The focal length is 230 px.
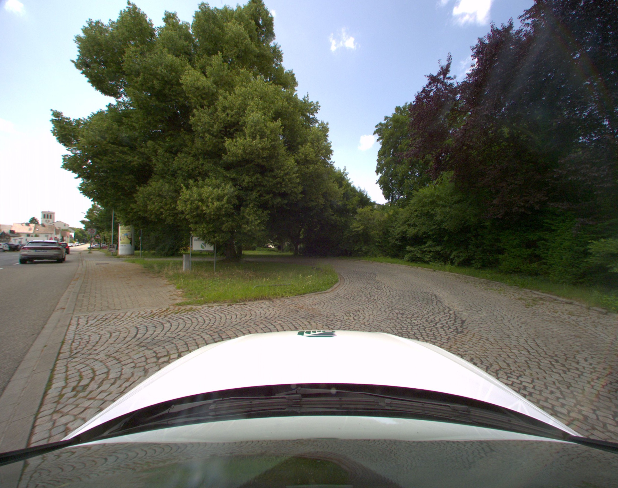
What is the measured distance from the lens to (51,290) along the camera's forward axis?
688 cm

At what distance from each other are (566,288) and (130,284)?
13.9 m

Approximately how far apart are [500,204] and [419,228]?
6.51 metres

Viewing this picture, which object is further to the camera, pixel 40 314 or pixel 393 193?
pixel 393 193

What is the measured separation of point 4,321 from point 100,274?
6.22m

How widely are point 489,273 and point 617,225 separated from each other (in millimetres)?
4361

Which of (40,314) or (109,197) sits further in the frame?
(109,197)

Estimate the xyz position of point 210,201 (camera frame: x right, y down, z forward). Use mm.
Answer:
(-3931, -1533, 8837)

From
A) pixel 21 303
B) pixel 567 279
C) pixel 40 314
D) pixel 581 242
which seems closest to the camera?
pixel 40 314

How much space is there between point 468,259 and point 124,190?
19875 millimetres

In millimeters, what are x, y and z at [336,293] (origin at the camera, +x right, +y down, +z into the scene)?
(719, 1560, 7138)

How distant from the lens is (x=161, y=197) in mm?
10027

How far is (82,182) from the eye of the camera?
36.8 feet

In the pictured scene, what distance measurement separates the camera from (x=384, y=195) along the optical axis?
33.0 metres

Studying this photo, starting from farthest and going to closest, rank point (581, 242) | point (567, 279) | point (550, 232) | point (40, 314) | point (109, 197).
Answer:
point (109, 197) > point (550, 232) > point (567, 279) > point (581, 242) > point (40, 314)

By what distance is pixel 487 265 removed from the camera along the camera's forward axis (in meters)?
12.2

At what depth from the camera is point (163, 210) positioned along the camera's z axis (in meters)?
10.1

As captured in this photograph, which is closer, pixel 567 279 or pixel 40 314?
pixel 40 314

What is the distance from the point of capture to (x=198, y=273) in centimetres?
974

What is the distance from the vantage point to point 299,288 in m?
7.41

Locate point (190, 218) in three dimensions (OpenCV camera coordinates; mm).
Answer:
(-5246, -1007, 9897)

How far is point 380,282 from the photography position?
9085 millimetres

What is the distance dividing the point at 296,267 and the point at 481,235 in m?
9.60
